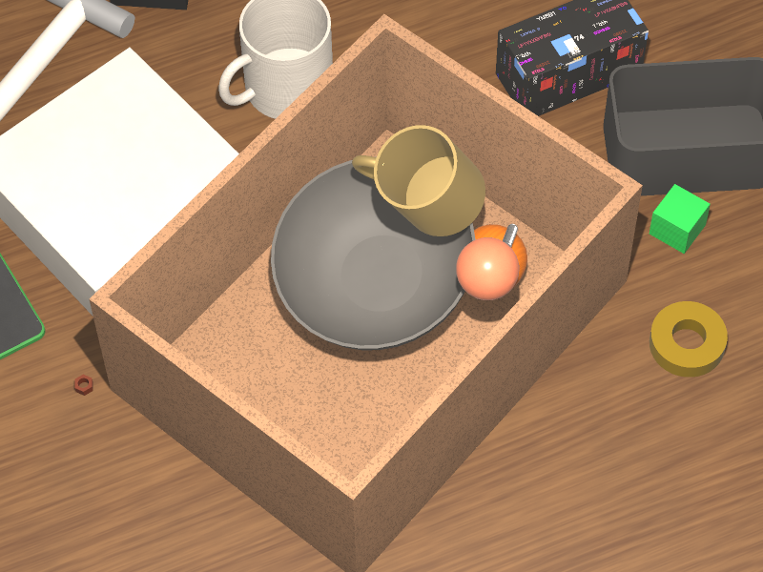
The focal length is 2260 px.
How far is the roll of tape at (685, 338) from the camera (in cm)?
211.1
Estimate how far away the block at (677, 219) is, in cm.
213.9
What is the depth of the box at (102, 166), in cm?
217.6
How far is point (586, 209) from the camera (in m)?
2.092
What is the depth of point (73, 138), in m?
2.169
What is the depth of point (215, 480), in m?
2.062
